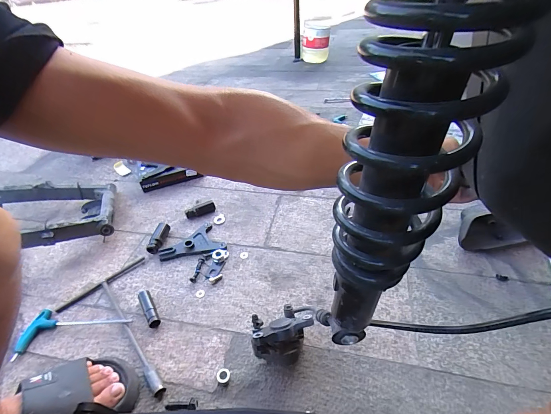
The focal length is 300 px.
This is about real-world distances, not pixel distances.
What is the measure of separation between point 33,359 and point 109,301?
0.14 meters

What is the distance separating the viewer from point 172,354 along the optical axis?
50.6cm

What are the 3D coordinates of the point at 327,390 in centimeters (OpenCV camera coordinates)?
(7.8, 27.4, 45.0)

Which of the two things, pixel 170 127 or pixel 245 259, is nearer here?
pixel 170 127

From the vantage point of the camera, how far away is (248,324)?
0.54m

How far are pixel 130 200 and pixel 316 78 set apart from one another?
1.06m

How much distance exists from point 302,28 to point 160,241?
145.8 centimetres

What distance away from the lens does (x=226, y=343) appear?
513 mm

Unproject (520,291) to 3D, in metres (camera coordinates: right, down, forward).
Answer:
(0.445, 0.154, 0.545)

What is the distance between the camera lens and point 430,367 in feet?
1.52

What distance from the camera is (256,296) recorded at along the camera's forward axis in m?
0.58

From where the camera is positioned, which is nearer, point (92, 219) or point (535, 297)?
point (535, 297)

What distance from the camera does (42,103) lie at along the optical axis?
19.9 centimetres

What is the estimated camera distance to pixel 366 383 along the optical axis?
452 mm

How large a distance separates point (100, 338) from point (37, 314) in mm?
159

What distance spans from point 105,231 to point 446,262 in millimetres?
739

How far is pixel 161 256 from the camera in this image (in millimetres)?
662

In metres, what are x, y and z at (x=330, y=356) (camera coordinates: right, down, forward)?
(0.088, 0.242, 0.488)

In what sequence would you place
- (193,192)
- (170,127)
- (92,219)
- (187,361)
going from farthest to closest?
(193,192), (92,219), (187,361), (170,127)

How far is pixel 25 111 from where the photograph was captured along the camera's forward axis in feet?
0.66

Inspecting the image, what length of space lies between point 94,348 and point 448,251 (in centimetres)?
70.3

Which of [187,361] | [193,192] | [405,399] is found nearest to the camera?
[405,399]

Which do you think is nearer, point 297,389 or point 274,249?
point 297,389
